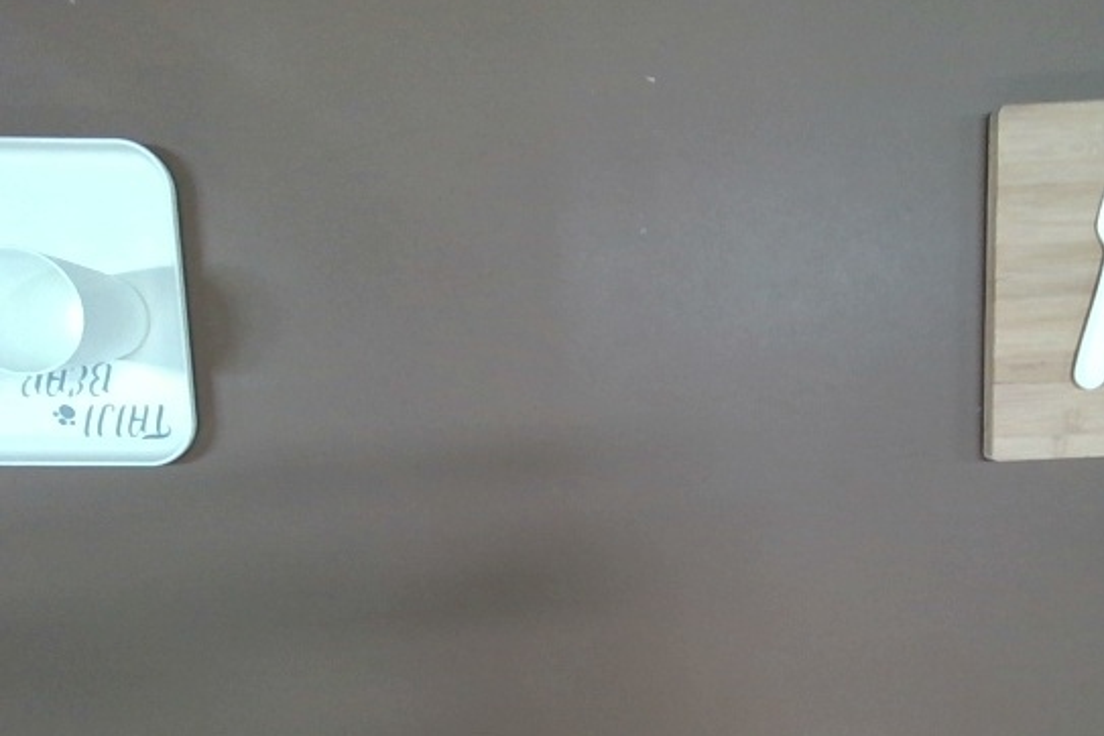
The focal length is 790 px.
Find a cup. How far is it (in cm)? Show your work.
Pixel: (37, 332)
Endpoints: (74, 265), (74, 362)
Size in the image = 362 − 265 = 97 px
Actual size ≈ 5.9 cm
Depth = focal length × actual size ÷ size in the image = 790 × 5.9 ÷ 97 = 48.1 cm
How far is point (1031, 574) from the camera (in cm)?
58.5
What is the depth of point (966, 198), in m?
0.539
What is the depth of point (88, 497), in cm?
57.4
